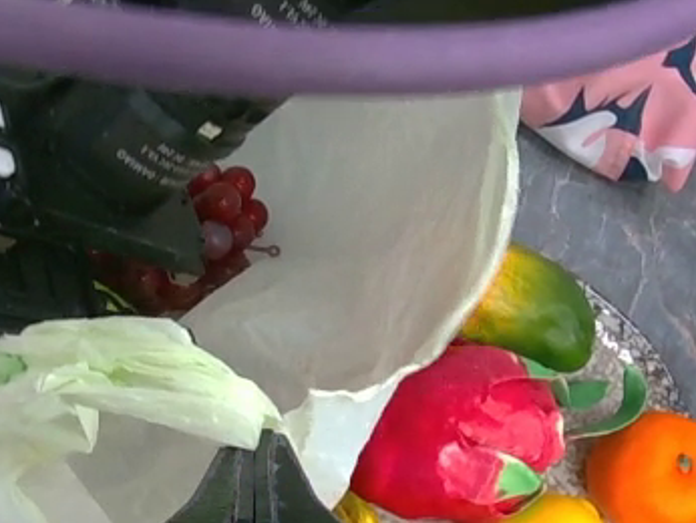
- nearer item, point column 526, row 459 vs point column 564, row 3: point column 564, row 3
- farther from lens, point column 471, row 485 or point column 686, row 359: point column 686, row 359
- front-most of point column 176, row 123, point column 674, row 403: point column 176, row 123
